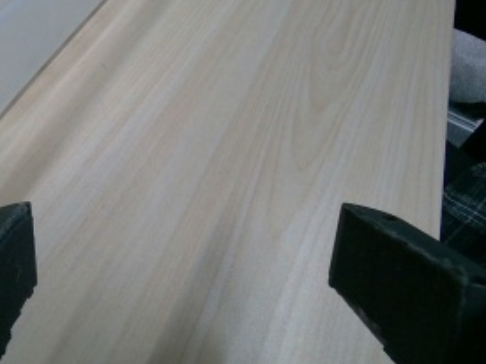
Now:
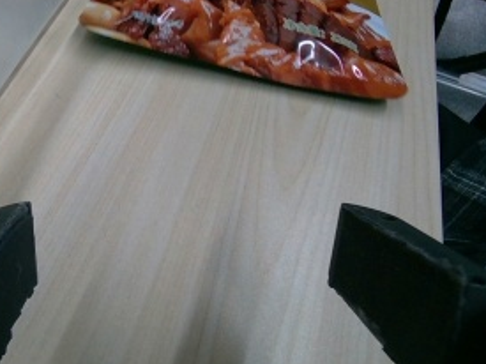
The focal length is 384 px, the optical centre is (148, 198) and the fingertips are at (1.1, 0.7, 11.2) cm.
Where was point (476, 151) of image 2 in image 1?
[469, 176]
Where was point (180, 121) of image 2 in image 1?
[211, 99]
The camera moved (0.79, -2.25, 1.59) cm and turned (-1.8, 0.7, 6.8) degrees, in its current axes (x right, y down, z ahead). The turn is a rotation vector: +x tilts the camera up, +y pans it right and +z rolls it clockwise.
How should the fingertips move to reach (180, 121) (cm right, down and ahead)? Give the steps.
Match in image 1: (211, 99)
Lens distortion: small
Without the rotation = (211, 99) rotated by (1.8, -0.7, -6.8) degrees = (194, 80)
Parallax in y = 80 − 121 = -41 px
Pixels from centre = 80 − 198 = -118 px
Depth = (focal length × move down − pixels from centre × move ahead) / parallax = (384 × (-2.25) − (-118) × 1.59) / (-41) = (-864 − (-187.62)) / (-41) = -676.38 / (-41) = 16.5 cm
Right of the camera = (x − centre x) × depth / focal length = (180 − 148) × 16.5 / 384 = 1.4 cm
Down from the camera = (y − centre y) × depth / focal length = (121 − 198) × 16.5 / 384 = -3.3 cm
Offset = (right, down, depth) − fingertips = (1.4, -3.3, 16.5) − (1.1, 0.7, 11.2) = (0.3, -4.0, 5.3) cm
If I closed now, would that point be between the fingertips? no
